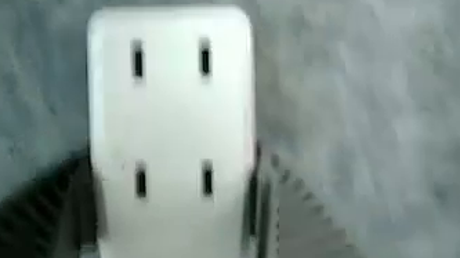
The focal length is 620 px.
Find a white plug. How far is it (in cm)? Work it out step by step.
Location: (169, 69)
Edge pixels: (92, 158), (255, 154)
Size in pixels = √((255 − 92)² + (158 − 154)²) = 163 px
Physical size ≈ 3.2 cm
Depth = focal length × physical size ÷ size in pixels = 620 × 3.2 ÷ 163 = 12.2 cm
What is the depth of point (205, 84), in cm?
11.7
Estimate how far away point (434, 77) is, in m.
0.127
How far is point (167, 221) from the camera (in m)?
0.122
